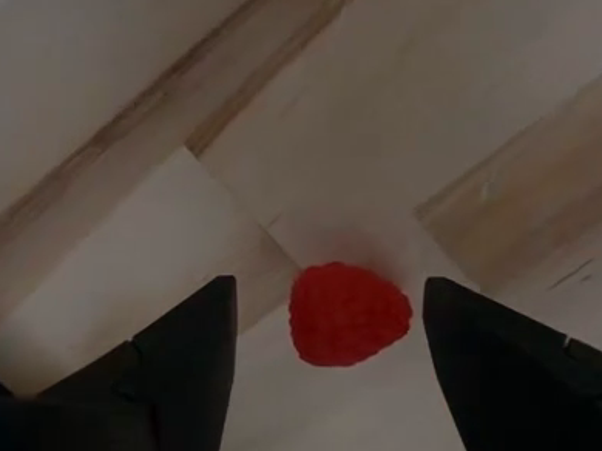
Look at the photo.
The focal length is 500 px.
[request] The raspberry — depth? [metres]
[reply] 0.105 metres
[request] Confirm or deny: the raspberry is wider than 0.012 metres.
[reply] yes
